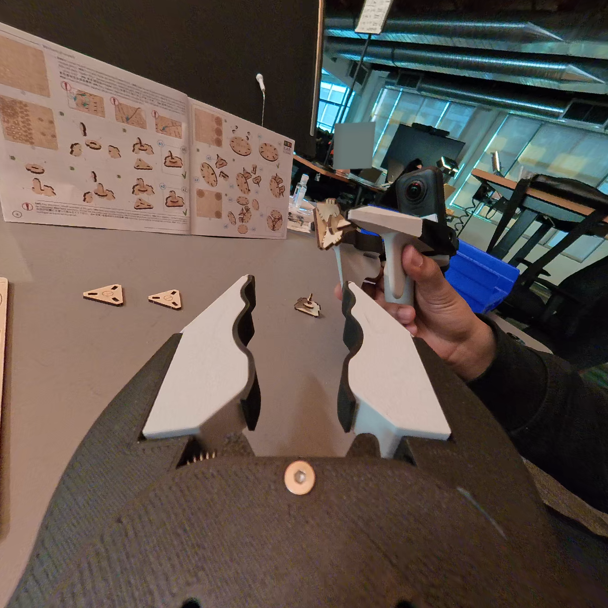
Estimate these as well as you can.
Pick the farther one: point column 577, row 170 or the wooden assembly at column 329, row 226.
point column 577, row 170
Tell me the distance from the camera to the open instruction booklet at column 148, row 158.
12.3 inches
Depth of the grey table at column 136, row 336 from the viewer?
7.9 inches
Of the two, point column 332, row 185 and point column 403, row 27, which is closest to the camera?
point column 332, row 185
